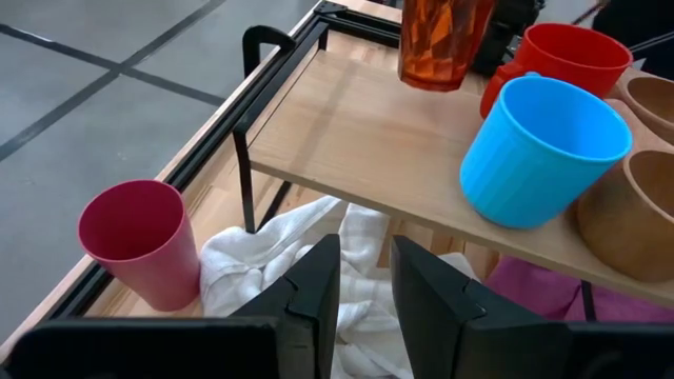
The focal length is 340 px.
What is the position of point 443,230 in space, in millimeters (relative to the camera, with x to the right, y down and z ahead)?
(85, 30, 277)

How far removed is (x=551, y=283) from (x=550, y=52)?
266 millimetres

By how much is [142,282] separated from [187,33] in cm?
248.0

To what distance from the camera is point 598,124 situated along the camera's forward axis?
0.796ft

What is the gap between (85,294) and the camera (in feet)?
1.086

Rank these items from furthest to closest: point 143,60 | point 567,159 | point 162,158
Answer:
1. point 143,60
2. point 162,158
3. point 567,159

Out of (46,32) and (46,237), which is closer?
(46,237)

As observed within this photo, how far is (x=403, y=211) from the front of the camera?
0.275 meters

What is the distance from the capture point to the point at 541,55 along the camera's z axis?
0.274m

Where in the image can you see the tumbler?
(442, 39)

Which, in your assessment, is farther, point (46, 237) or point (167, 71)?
point (167, 71)

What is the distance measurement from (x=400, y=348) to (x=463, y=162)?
166 mm

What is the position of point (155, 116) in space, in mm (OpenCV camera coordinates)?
(-945, -393, 1742)

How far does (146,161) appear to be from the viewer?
5.076 ft

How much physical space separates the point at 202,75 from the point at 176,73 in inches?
6.03

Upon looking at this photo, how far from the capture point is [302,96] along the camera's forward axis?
348 mm

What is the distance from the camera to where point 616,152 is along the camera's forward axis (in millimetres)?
214

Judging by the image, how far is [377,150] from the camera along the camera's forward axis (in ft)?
1.029
